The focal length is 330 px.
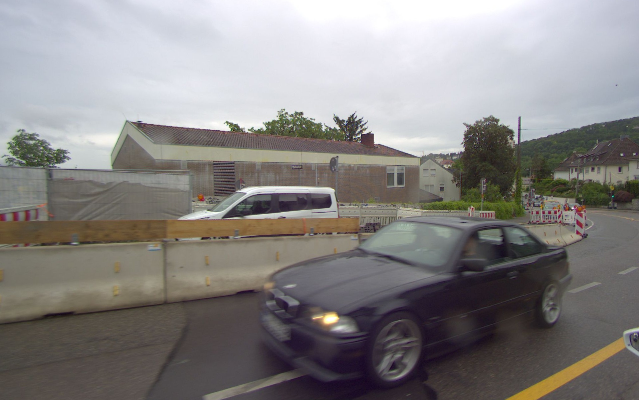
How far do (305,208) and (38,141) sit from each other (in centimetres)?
3373

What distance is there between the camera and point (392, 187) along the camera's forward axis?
1316 inches

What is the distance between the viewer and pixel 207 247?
5025 mm

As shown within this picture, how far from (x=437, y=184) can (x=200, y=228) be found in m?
59.4

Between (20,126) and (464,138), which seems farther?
(464,138)

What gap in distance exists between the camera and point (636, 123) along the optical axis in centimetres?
2906

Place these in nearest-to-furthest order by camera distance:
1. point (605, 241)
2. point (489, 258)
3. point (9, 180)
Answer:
1. point (489, 258)
2. point (9, 180)
3. point (605, 241)

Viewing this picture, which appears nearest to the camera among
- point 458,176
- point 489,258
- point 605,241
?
point 489,258

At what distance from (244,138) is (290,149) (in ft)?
12.8

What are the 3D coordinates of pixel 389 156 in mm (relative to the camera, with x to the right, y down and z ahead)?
(6745, -4385, 32686)

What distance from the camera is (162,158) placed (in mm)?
18189

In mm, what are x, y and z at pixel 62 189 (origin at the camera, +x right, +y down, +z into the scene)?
(-6854, -338, 8657)

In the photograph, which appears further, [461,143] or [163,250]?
[461,143]

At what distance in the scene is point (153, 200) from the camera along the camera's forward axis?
953 cm

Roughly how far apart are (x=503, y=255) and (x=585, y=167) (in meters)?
96.7

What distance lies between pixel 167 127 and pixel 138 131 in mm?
3071

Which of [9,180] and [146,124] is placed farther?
[146,124]

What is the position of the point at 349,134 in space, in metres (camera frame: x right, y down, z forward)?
(4.55, -10.94, 54.81)

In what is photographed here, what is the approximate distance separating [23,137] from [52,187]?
96.1ft

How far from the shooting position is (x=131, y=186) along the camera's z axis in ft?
30.4

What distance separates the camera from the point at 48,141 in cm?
3105

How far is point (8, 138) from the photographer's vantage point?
94.3 feet

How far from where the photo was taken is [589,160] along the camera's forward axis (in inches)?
2993
